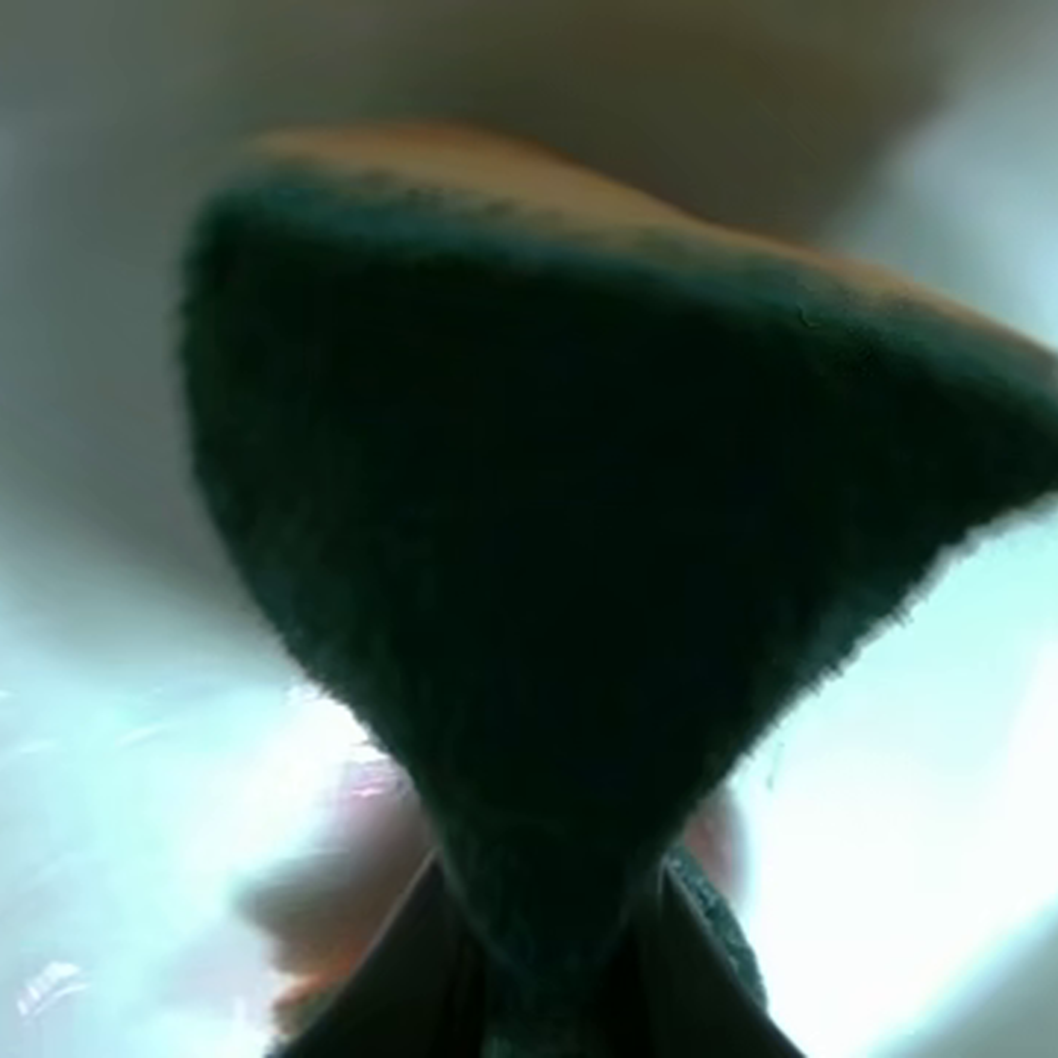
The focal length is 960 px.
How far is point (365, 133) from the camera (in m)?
0.080
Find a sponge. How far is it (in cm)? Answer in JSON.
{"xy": [612, 442], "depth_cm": 6.3}
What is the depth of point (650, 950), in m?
0.067
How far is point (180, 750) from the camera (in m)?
0.107
